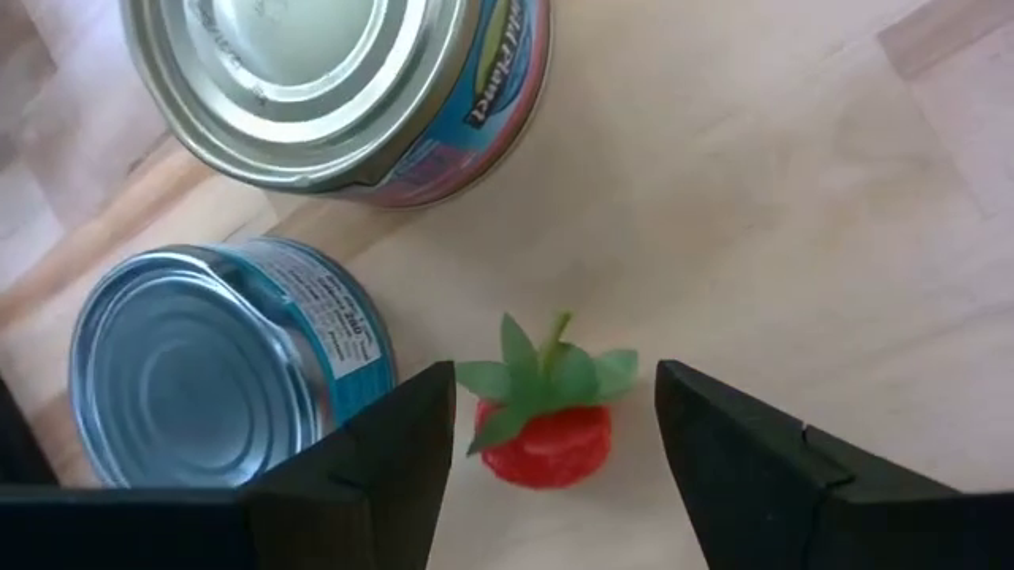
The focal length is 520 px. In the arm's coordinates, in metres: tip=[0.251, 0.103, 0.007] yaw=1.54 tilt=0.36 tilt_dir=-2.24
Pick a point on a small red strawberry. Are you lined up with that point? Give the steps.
Small red strawberry: pixel (544, 444)
Going straight down, the gripper lands at: (573, 357)
Offset right in the picture ≈ -0.005 m
Offset up in the picture ≈ -0.019 m
Picture right, in the arm's axes = (cos(yaw), sin(yaw)) = (cos(1.54), sin(1.54)) = (0.031, 1.000)
Picture up, in the arm's axes = (-sin(yaw), cos(yaw)) = (-1.000, 0.031)
Move = offset right · picture right + offset up · picture up = -0.005 · (0.031, 1.000) + (-0.019) · (-1.000, 0.031) = (0.019, -0.006) m
Target = tip + move = (0.251, 0.103) + (0.019, -0.006) = (0.270, 0.097) m
Length of the move = √(0.019² + (-0.006)²) = 0.01992 m
Lined up (within 0.02 m)? 0.01992 < 0.02, so yes
